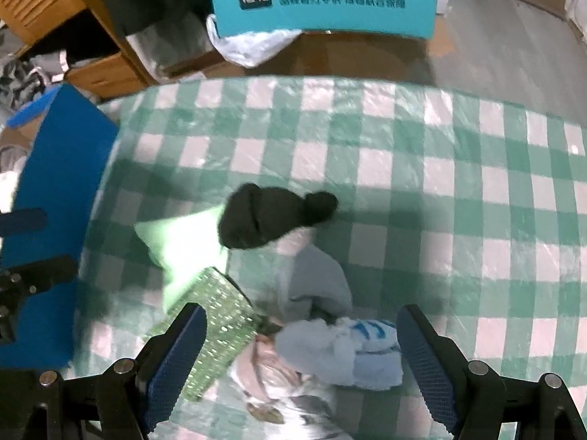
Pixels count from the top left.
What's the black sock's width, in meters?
Best guess: 0.042 m.
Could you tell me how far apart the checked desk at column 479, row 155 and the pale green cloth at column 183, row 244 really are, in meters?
~0.286 m
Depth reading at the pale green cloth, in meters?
The depth is 0.242 m.
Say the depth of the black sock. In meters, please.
About 0.216 m.
